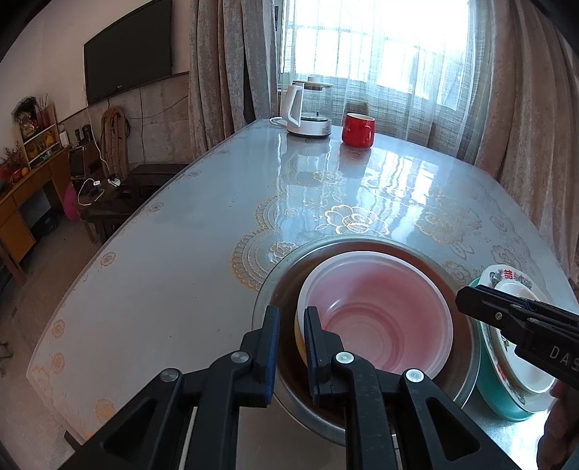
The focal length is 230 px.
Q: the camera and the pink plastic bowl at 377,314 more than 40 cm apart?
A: No.
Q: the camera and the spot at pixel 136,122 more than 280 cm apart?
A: No.
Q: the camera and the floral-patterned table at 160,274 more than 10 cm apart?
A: Yes.
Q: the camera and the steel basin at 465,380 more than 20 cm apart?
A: No.
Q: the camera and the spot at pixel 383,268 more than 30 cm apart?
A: No.
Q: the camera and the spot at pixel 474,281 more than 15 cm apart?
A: Yes.
